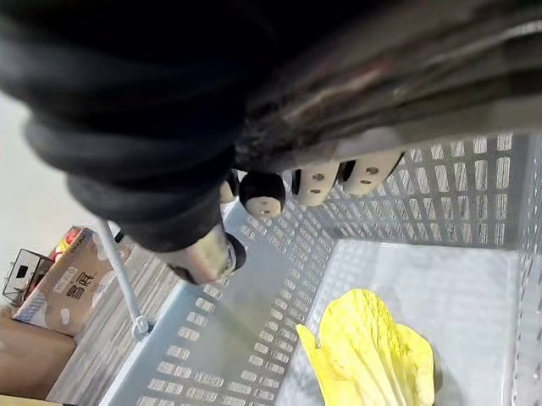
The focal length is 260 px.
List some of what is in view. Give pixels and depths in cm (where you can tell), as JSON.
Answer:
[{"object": "handle bar", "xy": [440, 79], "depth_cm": 4.6}, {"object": "cabbage", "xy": [367, 357]}]

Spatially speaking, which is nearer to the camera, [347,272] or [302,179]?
[302,179]

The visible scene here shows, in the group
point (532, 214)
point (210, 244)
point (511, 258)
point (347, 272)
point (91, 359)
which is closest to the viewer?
point (210, 244)

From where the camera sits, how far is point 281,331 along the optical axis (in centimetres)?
28.4

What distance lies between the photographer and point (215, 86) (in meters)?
0.05

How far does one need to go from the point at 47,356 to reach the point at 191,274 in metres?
1.46

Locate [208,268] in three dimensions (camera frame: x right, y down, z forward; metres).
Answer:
(-0.021, 0.021, 0.096)

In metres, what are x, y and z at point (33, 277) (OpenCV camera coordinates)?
(-1.125, 0.313, 1.239)

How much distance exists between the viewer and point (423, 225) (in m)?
0.28

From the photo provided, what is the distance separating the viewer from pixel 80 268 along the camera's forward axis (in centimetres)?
125.3

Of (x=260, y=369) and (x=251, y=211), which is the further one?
(x=260, y=369)

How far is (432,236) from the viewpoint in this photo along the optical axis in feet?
0.93

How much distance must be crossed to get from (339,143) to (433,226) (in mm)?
265

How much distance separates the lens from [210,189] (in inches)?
2.67

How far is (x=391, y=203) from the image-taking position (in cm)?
27.7

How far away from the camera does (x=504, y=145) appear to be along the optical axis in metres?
0.18

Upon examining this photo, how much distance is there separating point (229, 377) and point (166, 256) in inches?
7.73

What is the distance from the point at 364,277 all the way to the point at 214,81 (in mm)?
316
